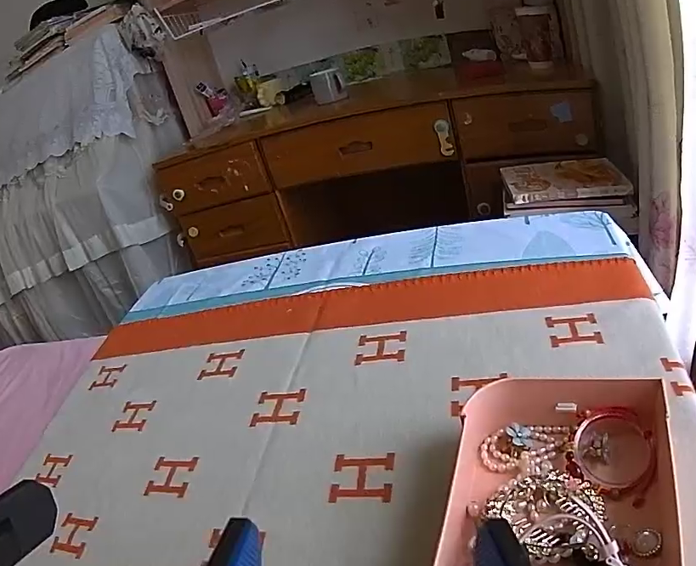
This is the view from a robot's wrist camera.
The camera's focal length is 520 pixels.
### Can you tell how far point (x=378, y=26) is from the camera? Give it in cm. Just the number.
157.9

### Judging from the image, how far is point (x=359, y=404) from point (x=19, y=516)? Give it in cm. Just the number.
31.9

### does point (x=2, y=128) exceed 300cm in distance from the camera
no

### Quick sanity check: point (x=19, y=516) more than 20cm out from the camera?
no

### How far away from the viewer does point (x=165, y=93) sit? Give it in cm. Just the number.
157.3

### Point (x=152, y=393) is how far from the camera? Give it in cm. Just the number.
52.1

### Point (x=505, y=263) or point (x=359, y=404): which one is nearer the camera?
point (x=359, y=404)

